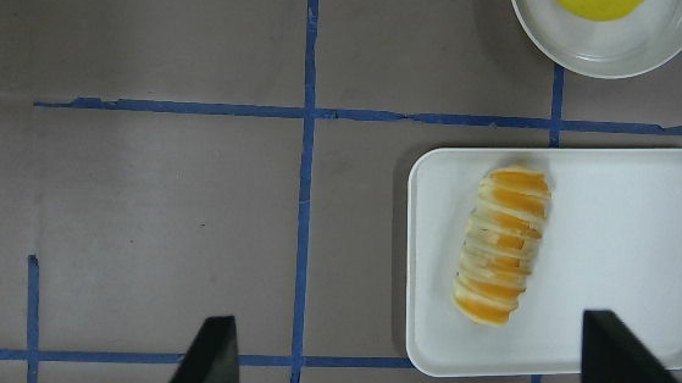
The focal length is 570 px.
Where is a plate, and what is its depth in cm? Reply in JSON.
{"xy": [627, 248], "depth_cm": 56.5}
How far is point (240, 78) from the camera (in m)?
0.528
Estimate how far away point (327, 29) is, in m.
0.531
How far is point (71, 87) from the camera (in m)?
0.516
